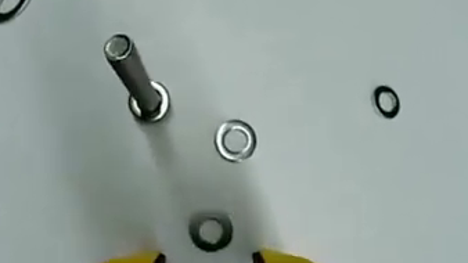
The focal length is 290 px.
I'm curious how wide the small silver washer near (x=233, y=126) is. 19 millimeters
